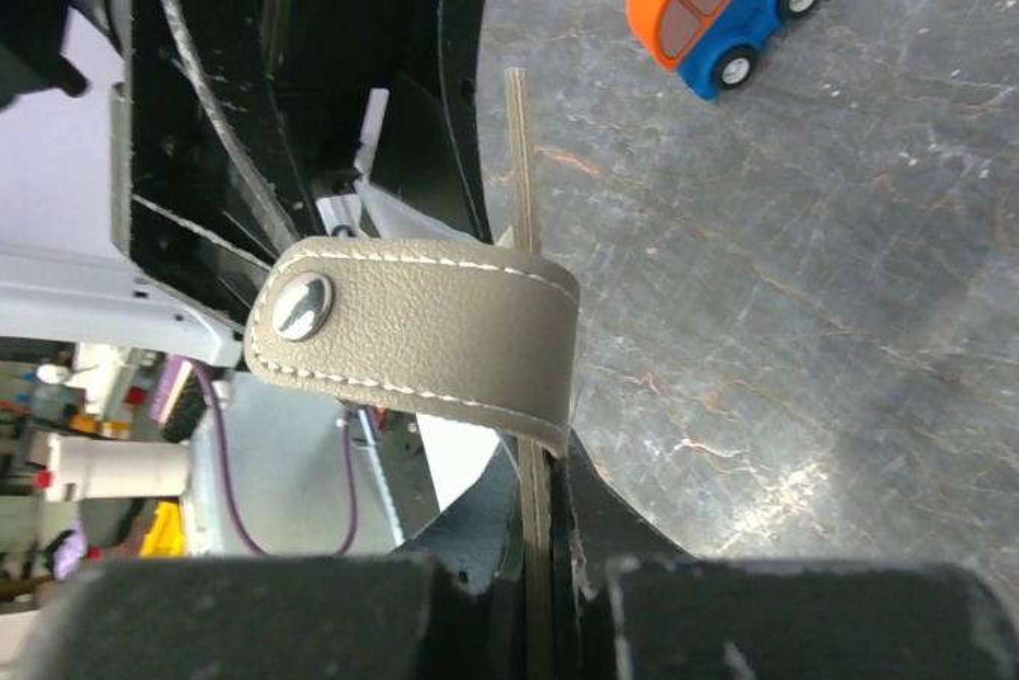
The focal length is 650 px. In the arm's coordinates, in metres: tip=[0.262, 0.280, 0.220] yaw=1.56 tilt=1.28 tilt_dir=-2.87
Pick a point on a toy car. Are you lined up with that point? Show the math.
Toy car: at (704, 35)
Going straight down, the gripper lands at: (869, 492)
Error right in the image ≈ -0.038 m
Error up in the image ≈ 0.248 m
Image right, in the arm's axes = (cos(yaw), sin(yaw)) = (cos(1.56), sin(1.56)) = (0.011, 1.000)
Image up, in the arm's axes = (-sin(yaw), cos(yaw)) = (-1.000, 0.011)
Move = error right × image right + error up × image up = -0.038 × (0.011, 1.000) + 0.248 × (-1.000, 0.011) = (-0.248, -0.035) m
Target = tip + move = (0.262, 0.280) + (-0.248, -0.035) = (0.014, 0.245) m
Length of the move = √((-0.248)² + (-0.035)²) = 0.250 m
Lined up (within 0.02 m)? 0.250 ≥ 0.02, so no
